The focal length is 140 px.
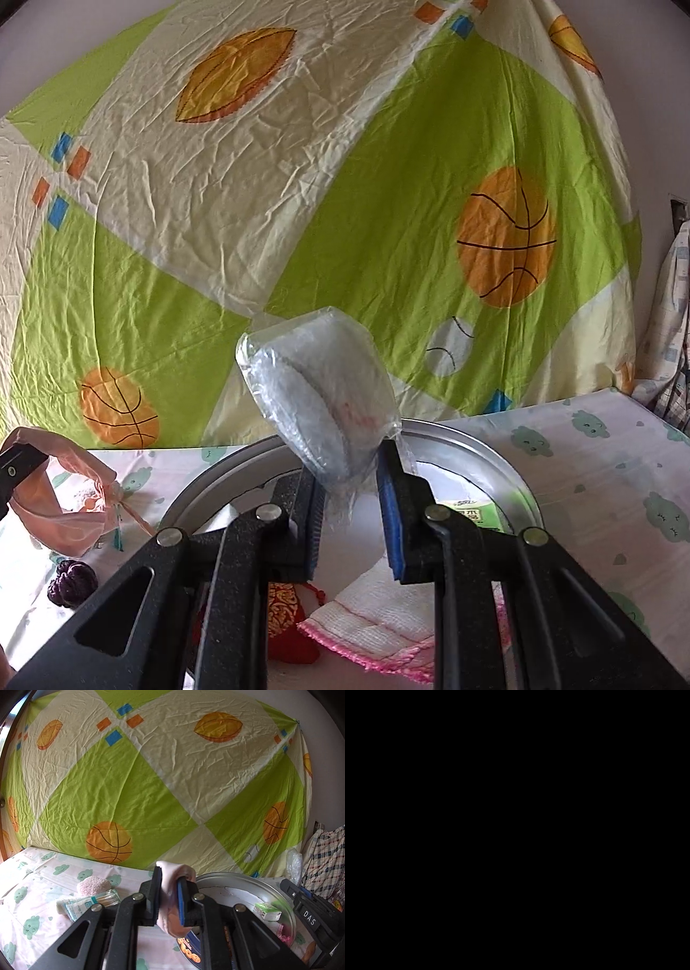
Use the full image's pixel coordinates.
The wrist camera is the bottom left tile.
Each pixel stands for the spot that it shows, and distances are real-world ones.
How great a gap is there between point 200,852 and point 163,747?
31.5cm

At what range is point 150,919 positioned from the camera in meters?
0.06

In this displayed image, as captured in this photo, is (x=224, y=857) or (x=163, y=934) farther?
(x=224, y=857)

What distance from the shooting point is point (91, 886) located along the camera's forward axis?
0.766ft

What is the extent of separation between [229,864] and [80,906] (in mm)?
435

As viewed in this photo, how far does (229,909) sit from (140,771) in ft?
1.05

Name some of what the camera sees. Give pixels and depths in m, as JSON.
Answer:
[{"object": "pink pouch", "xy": [172, 907], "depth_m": 0.087}]

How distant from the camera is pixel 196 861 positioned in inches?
16.25

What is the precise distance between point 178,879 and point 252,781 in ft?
1.21

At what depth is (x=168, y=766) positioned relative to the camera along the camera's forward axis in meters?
0.30

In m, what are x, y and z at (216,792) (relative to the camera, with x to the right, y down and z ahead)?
(0.115, -0.099, 0.330)

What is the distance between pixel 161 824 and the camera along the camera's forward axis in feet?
1.13

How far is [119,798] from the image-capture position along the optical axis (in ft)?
1.02

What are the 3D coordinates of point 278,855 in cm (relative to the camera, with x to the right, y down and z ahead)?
(42.5, 9.6, 41.2)

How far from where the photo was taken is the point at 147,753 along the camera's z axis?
28.8 cm

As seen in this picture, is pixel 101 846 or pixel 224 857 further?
pixel 224 857

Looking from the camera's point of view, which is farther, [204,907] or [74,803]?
[74,803]

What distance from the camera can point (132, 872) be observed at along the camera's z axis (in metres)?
0.38
